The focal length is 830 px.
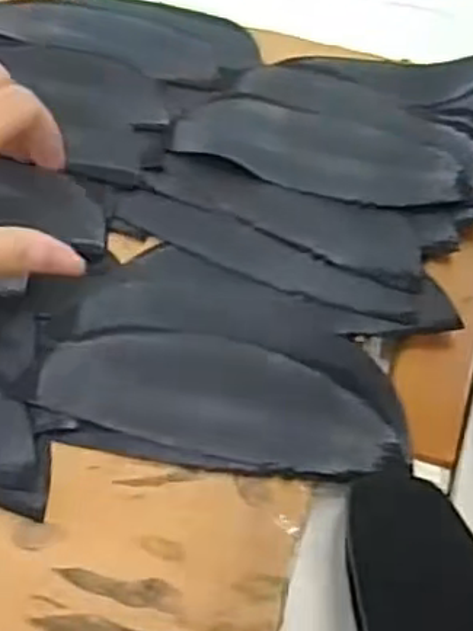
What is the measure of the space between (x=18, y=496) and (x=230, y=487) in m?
0.077

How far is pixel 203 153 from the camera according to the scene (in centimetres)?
38.2

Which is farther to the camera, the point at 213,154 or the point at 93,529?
the point at 213,154

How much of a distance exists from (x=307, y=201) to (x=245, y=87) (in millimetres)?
78

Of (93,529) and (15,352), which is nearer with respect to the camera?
(93,529)

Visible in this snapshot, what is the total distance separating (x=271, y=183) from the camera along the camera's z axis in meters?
0.371

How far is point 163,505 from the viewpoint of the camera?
306 millimetres

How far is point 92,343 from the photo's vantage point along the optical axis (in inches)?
13.22

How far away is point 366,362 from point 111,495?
4.22 inches

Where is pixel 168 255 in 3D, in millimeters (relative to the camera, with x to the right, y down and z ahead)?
(-30, -27, 360)

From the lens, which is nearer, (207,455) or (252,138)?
(207,455)

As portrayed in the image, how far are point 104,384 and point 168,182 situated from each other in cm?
10.2

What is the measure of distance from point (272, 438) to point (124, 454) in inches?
2.20

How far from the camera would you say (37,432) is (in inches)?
12.60

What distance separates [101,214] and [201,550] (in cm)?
15.3

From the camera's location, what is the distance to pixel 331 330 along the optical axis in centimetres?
32.9

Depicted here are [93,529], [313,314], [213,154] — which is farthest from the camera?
[213,154]

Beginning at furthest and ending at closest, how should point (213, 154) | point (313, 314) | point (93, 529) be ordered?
1. point (213, 154)
2. point (313, 314)
3. point (93, 529)

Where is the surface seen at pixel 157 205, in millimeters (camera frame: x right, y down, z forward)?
(-35, -50, 372)

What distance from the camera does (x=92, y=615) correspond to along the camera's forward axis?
0.286 meters

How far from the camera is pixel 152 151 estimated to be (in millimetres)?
382

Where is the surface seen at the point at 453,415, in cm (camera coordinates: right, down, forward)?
(8.3, 3.8, 31.6)

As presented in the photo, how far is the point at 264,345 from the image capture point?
331mm
